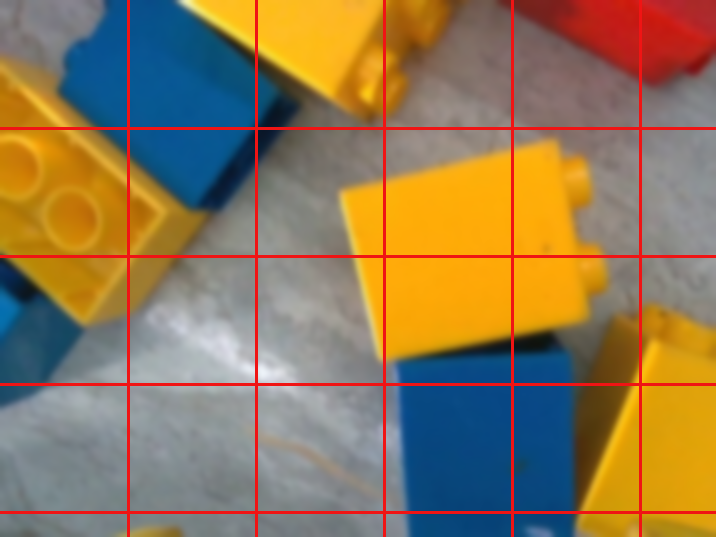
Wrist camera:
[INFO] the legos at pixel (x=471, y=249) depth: 10.1 cm
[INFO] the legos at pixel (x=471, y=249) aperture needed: 3.8 cm
